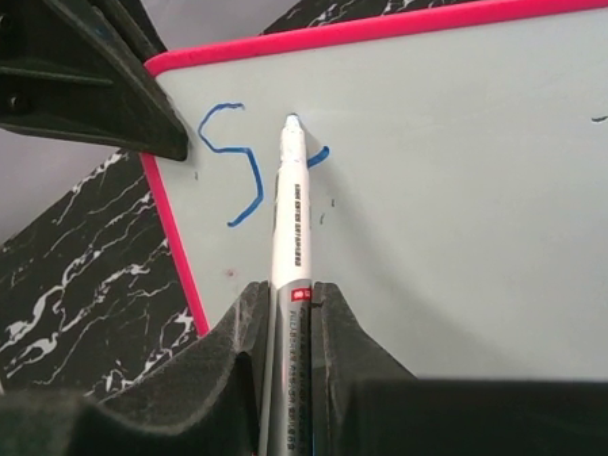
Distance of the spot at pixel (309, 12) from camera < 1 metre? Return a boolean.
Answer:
true
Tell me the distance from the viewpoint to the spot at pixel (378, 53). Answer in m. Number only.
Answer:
0.175
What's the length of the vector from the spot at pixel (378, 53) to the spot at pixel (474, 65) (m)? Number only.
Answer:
0.029
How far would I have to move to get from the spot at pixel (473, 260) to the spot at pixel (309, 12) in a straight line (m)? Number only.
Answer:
0.521
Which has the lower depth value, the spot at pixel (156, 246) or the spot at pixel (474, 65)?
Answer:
spot at pixel (474, 65)
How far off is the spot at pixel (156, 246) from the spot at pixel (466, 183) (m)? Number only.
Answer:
0.391
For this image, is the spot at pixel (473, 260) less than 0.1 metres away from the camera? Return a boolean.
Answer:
false
